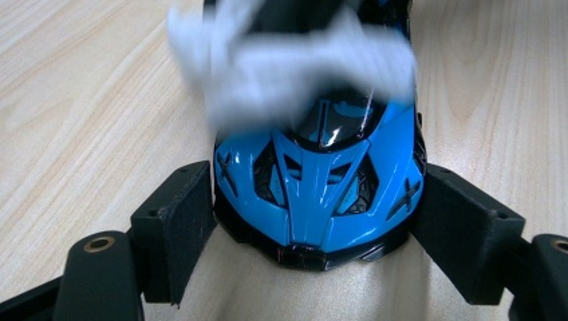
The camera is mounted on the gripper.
1. How far is it from the blurred white wipe located at (295, 74) over to the toy car located at (315, 194)?
[1] 3.2 cm [2] 4.9 cm
1
2. depth check: the surface at (436, 269) beyond the blurred white wipe located at (295, 74)?
[1] No [2] Yes
2
3. What's the camera's distance to the toy car located at (315, 194)?
[1] 7.9 cm [2] 5.5 cm
1
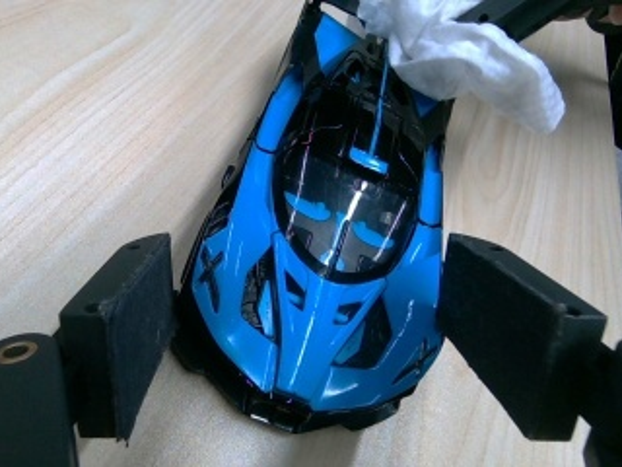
4. How far is it from the surface at (154, 230) over to the blue-and-black toy car located at (335, 234)?
[1] 3.6 cm [2] 5.3 cm
2
5. depth check: the surface at (69, 59) beyond the blue-and-black toy car located at (335, 234)?
[1] Yes [2] No
1
6. What's the camera's distance to the surface at (335, 310)?
[1] 6.5 cm [2] 10.3 cm
2
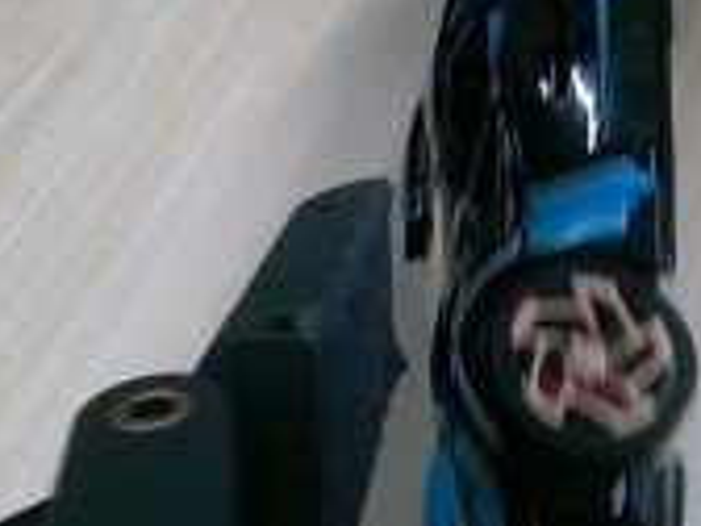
7. How far is it from the surface at (298, 444) over to the toy car located at (561, 252)?
[1] 3.1 cm [2] 5.5 cm [3] 9.7 cm
1
8. depth check: the surface at (285, 173) beyond the surface at (298, 444)?
[1] No [2] Yes
2
9. What's the camera's distance to the toy car located at (561, 252)?
[1] 18.0 cm [2] 8.7 cm
2
